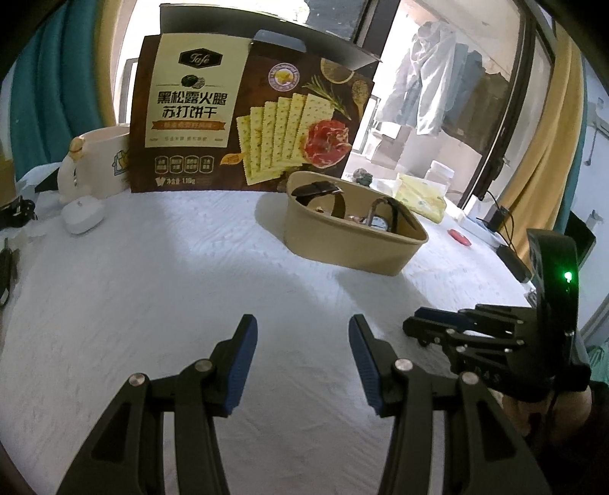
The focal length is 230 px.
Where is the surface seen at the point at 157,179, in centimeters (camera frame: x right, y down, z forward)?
(-18.8, -10.5, 25.1)

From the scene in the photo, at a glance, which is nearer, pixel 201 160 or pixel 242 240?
pixel 242 240

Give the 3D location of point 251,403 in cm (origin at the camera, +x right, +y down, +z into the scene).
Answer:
(-3.0, 8.6, 12.0)

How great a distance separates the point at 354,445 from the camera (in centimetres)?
11.0

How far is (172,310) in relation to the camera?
15.1 cm

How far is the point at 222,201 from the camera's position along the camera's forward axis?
282mm

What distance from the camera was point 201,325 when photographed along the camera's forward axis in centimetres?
15.1

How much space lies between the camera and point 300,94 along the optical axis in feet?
0.811

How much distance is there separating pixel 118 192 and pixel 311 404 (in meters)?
0.328

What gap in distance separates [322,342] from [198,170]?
0.255 meters

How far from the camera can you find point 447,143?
1688 millimetres

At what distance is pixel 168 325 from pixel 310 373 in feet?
0.342

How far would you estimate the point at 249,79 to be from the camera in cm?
21.1

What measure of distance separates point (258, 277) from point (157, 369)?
0.375 ft

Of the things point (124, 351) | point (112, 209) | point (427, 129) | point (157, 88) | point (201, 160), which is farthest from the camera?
point (427, 129)

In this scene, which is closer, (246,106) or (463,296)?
(246,106)

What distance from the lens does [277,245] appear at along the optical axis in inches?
9.63

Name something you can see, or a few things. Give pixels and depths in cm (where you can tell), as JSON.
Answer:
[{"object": "white case", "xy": [84, 217]}, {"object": "white mug", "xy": [103, 160]}, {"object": "tall cracker box", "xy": [244, 110], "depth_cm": 23.9}]
